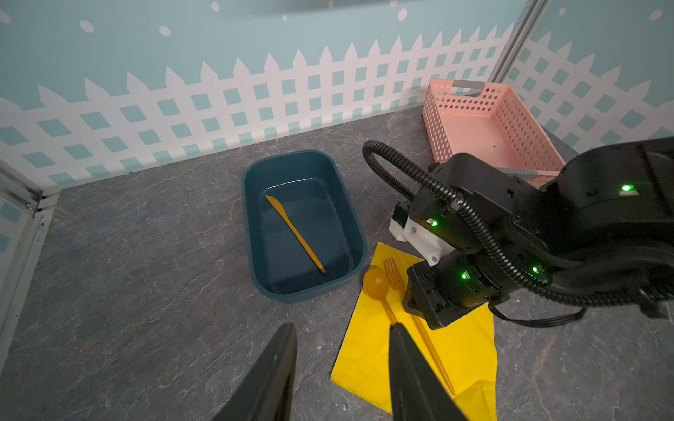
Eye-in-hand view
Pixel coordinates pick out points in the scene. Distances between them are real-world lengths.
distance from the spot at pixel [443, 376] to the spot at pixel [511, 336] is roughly 12.0 cm
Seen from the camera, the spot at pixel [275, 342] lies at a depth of 8.0 cm.
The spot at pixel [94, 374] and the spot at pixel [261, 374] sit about 39.8 cm from each other.
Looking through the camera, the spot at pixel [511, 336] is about 34.0 cm away.
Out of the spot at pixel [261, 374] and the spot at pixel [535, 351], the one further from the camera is the spot at pixel [535, 351].
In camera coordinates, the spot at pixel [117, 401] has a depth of 28.2 cm.
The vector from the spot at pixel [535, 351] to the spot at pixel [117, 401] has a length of 54.3 cm.
